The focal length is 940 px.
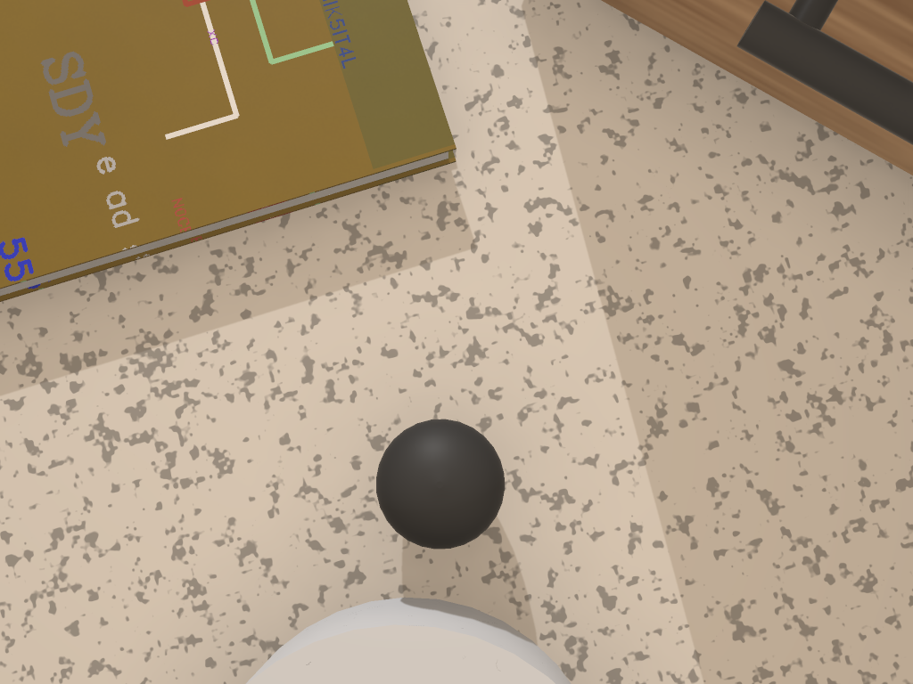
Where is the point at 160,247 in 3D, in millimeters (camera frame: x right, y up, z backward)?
(-90, 29, -289)

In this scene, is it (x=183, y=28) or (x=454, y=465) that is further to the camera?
(x=183, y=28)

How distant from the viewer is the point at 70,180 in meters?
0.280

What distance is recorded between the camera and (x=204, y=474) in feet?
0.923

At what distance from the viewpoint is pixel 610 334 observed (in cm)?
28.7

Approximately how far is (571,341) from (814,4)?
11.8cm

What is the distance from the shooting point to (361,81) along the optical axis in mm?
284

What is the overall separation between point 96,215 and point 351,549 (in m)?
0.124

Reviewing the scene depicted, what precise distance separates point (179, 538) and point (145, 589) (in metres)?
0.017

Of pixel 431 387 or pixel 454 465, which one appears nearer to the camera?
pixel 454 465

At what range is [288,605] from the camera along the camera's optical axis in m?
0.277

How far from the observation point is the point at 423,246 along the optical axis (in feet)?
0.954

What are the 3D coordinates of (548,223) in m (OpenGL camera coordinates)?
(0.029, 0.036, -0.292)

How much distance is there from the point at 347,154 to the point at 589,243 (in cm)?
7.8

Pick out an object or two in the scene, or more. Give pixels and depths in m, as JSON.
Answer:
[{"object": "ball", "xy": [440, 484], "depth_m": 0.246}]

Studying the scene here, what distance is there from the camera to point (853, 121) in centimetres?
27.8

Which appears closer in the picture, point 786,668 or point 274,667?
point 274,667

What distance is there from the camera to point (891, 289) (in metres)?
0.290
